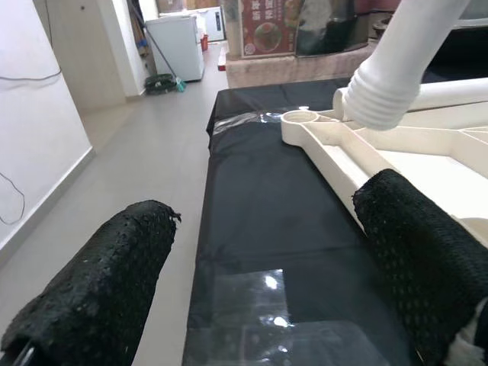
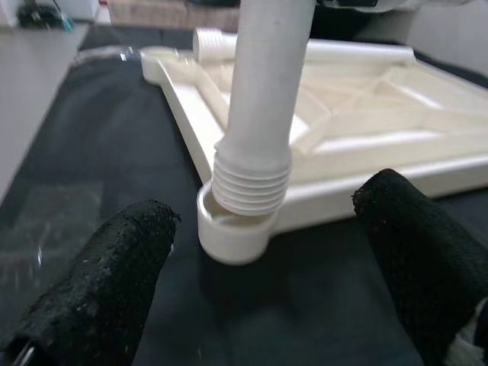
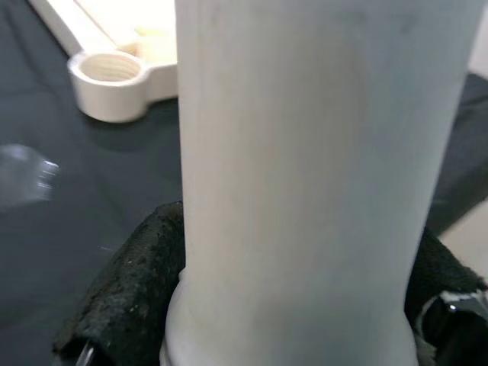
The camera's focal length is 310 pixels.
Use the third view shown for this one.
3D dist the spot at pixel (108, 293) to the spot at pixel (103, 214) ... 5 inches
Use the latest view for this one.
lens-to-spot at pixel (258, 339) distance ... 2 inches
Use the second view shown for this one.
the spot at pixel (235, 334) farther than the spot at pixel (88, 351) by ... 5 inches
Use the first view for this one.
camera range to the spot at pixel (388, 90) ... 8 inches
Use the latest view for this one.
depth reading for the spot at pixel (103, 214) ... 7 inches
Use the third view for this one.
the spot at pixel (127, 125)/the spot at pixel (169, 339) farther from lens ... the spot at pixel (127, 125)
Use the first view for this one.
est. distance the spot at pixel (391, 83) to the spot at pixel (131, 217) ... 8 inches
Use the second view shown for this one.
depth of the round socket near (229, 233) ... 7 inches
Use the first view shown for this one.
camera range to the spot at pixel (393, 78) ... 8 inches
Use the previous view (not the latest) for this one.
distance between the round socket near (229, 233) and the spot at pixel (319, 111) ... 9 inches
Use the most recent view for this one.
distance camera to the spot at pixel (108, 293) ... 2 inches
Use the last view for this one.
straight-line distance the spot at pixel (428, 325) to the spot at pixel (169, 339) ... 2 inches
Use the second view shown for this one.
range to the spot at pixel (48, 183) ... 10 inches
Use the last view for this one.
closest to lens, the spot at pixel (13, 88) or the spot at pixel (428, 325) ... the spot at pixel (428, 325)
